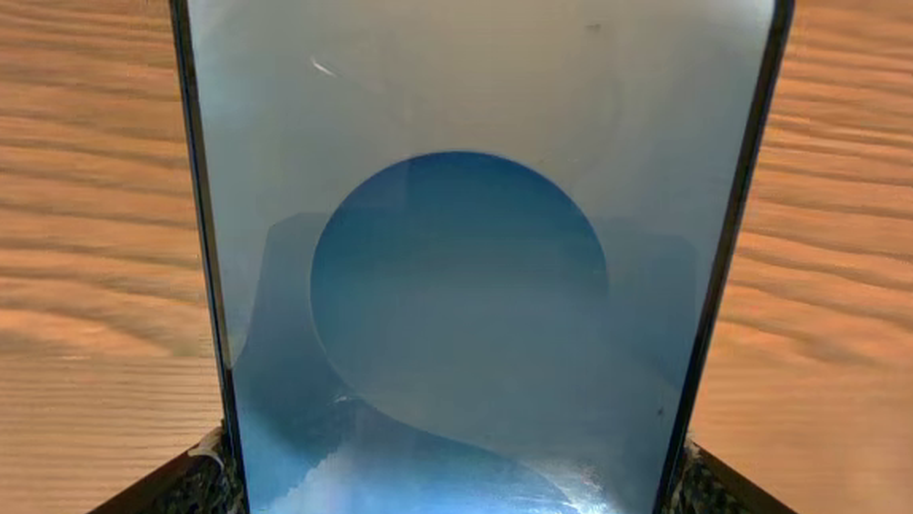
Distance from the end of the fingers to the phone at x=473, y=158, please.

It's 0.057 metres.

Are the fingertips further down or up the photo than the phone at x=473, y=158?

The fingertips are further down in the photo.

